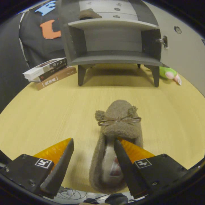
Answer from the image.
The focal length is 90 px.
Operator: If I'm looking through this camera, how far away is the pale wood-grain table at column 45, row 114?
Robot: 0.26m or so.
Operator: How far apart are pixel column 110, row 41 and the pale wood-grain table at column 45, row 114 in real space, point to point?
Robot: They're about 0.54m apart.
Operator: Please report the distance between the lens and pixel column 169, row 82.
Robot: About 0.41m.
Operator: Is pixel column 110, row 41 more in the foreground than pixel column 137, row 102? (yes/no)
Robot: No.
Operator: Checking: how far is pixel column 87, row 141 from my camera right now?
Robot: About 0.18m from the camera.
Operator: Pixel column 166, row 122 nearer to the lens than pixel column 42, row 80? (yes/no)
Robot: Yes.
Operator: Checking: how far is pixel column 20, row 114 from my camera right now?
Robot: The camera is 0.27m from pixel column 20, row 114.
